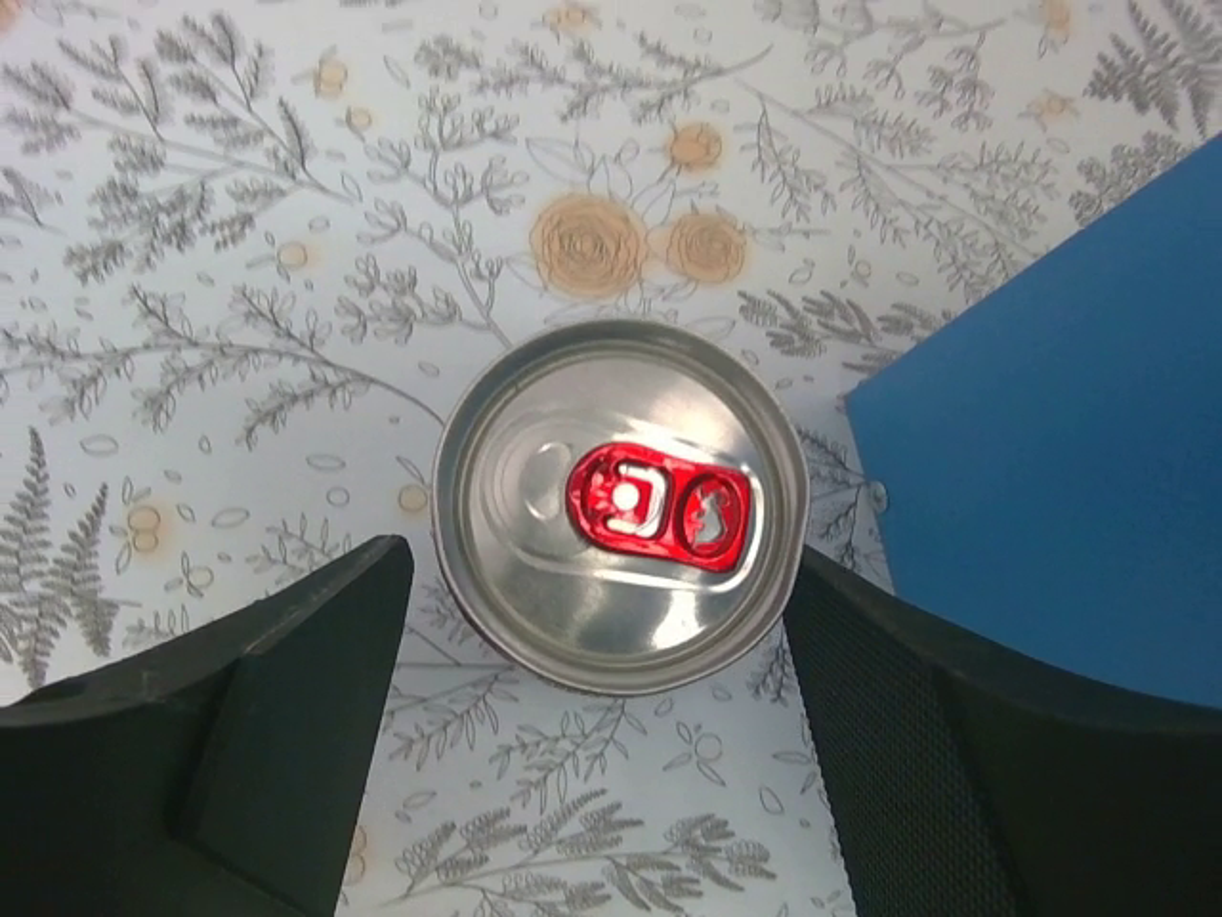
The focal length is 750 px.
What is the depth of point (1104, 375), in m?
0.146
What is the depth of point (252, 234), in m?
0.242
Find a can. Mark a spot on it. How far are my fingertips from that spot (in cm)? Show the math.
Where the fingertips would meet: at (589, 556), depth ≈ 14.9 cm
Can: at (621, 486), depth ≈ 10.0 cm
Forward = object depth - fingertip depth = 10.0 - 14.9 = -4.9 cm
Right of the fingertips ≈ 0.5 cm
Down from the fingertips ≈ -1.5 cm
Total distance = √(forward² + right² + down²) = √((-4.9)² + 0.5² + (-1.5)²) = 5.1 cm
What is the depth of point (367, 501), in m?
0.228
